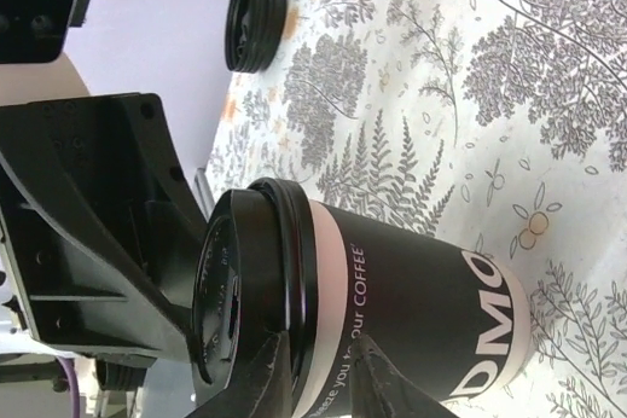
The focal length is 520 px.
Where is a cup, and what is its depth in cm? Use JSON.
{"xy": [331, 277], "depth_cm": 15.1}
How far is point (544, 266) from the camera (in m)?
0.207
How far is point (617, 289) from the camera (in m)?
0.179
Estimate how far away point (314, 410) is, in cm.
15.9
